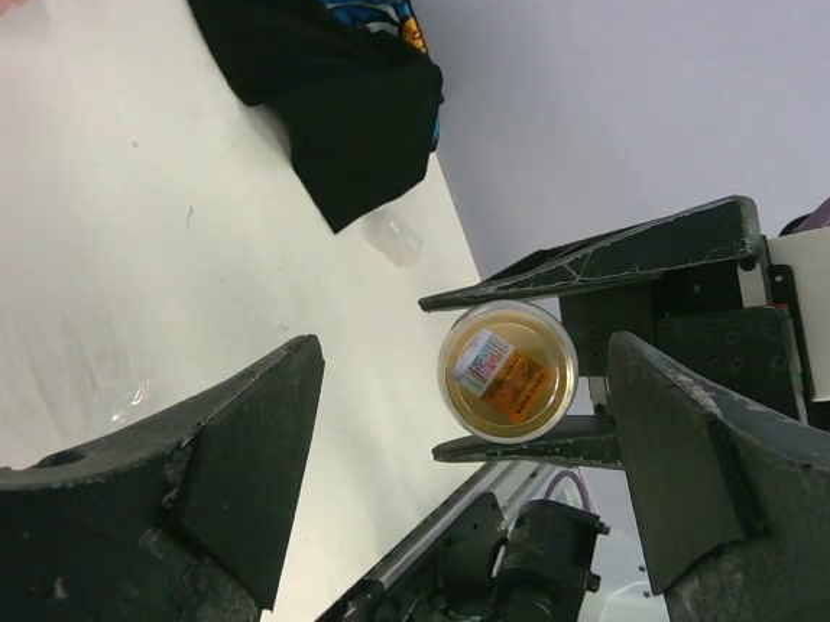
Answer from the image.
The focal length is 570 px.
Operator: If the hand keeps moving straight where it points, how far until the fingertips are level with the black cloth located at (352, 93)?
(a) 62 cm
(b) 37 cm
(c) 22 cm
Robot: b
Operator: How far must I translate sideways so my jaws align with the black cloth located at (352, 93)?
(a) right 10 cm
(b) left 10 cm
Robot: b
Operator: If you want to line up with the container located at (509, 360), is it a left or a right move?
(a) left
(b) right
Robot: b
